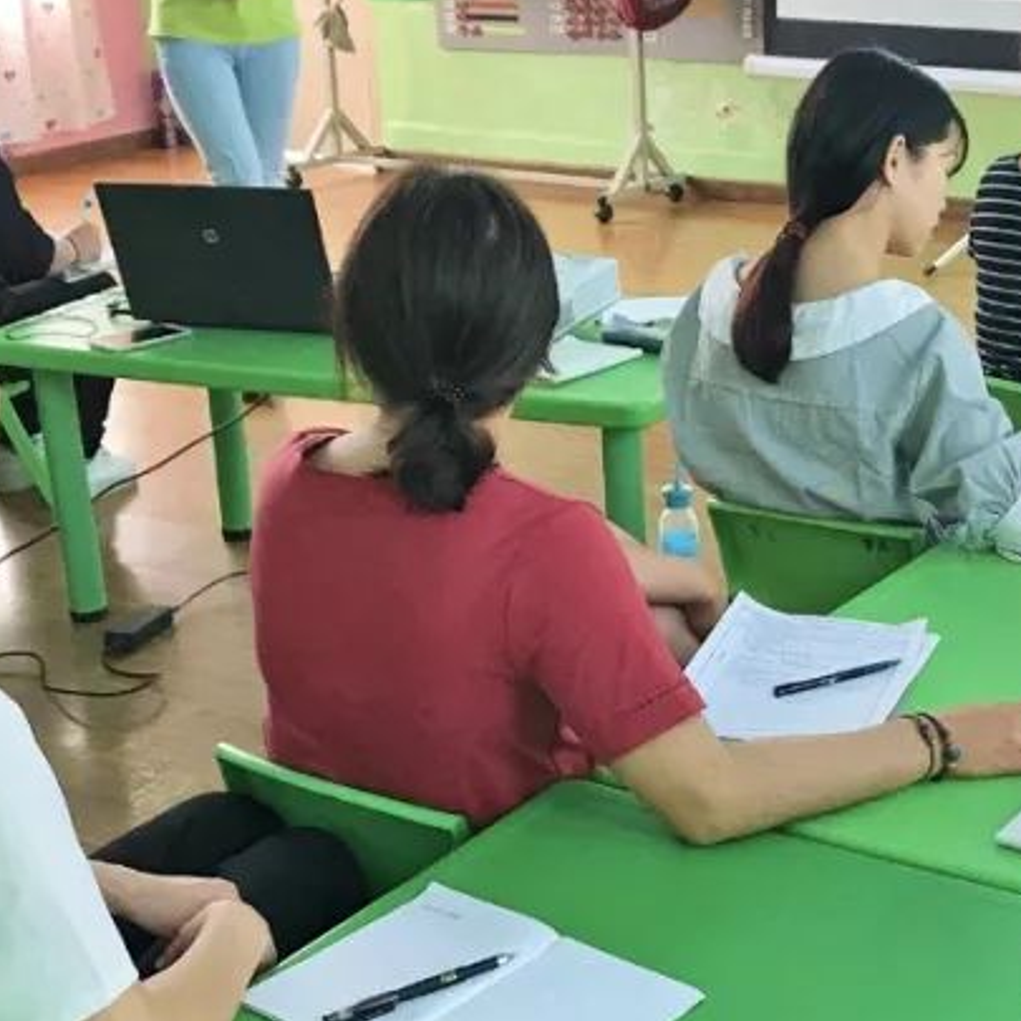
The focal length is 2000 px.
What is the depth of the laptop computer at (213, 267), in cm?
330.1
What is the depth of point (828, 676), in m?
1.91
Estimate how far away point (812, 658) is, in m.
1.94
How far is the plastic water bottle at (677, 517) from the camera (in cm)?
284.4
